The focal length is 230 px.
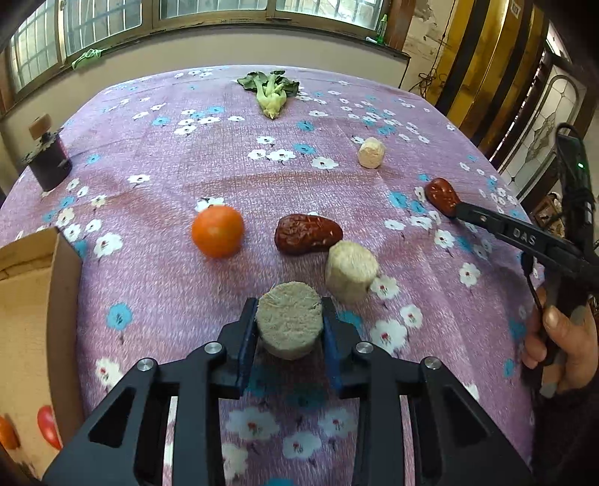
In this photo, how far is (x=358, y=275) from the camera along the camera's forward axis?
128 mm

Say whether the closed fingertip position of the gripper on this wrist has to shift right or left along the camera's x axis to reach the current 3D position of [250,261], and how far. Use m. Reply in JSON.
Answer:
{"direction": "left", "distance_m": 0.024}

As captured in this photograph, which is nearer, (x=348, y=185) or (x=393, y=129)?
(x=348, y=185)

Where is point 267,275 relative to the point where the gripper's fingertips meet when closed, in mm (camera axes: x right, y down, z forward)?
(-13, -16, 14)

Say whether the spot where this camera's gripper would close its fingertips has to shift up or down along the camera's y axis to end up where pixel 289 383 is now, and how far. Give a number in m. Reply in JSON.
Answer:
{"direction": "down", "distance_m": 0.041}

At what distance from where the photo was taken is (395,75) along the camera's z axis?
0.952 m

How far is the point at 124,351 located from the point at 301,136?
0.263 meters

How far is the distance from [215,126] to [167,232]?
0.158 m

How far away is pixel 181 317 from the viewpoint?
0.399 ft

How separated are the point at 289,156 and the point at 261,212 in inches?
3.12

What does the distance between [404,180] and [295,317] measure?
0.672 ft

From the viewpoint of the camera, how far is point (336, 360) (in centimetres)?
7.4

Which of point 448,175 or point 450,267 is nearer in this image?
point 450,267

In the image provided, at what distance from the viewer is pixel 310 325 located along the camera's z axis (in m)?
0.096

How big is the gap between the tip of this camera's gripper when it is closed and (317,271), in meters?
0.033

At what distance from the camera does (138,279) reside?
0.424ft

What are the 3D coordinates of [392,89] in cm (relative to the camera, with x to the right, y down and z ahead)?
(28.2, -41.9, 46.9)

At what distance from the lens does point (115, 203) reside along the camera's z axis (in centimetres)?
16.1

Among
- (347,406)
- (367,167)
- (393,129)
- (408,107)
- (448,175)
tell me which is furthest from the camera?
(408,107)

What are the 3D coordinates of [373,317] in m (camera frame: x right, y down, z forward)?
(0.055, 0.046, 0.137)

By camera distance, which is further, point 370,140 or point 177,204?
point 370,140

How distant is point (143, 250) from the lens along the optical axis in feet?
0.465

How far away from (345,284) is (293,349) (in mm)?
55

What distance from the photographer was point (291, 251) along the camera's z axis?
147mm

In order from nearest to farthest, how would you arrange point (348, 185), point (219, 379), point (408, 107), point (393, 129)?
point (219, 379) < point (348, 185) < point (393, 129) < point (408, 107)

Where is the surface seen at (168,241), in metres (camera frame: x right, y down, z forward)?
(-0.084, -0.003, 0.148)

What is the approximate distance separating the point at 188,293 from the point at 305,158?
0.544 feet
